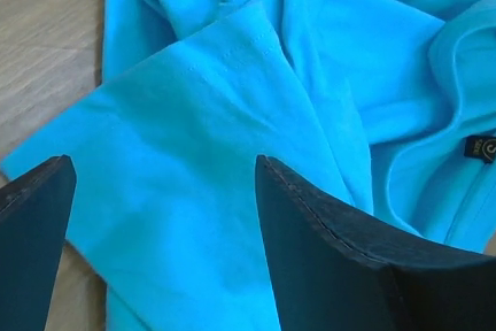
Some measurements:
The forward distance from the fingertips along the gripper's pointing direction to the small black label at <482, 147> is 0.062 meters.
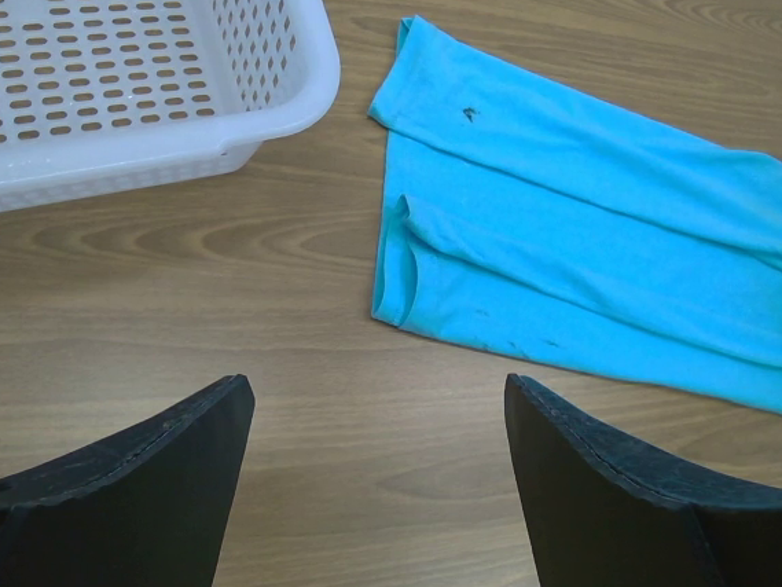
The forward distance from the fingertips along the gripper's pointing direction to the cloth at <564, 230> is 0.213 meters.
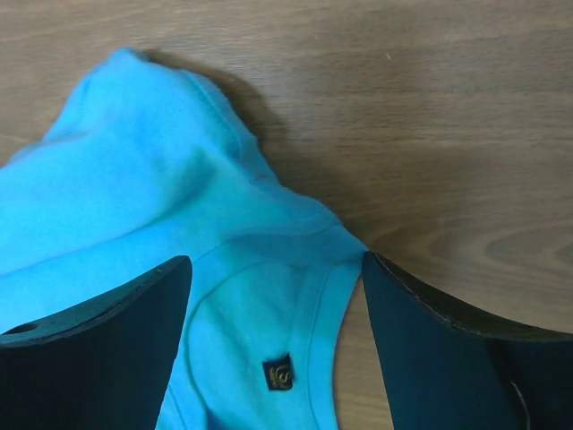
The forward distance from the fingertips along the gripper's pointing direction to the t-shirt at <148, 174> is 0.024 meters.
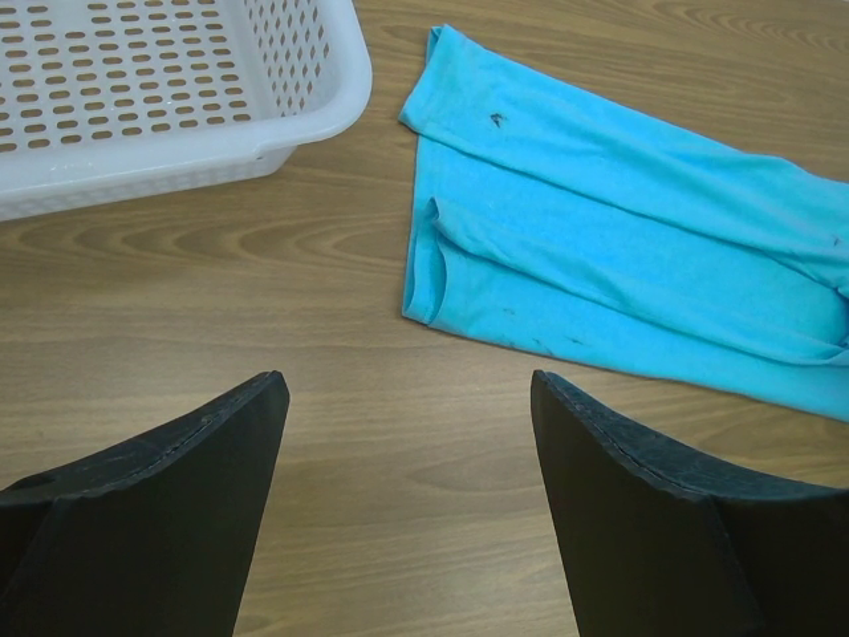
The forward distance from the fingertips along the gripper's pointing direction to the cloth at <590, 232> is 0.213 meters.
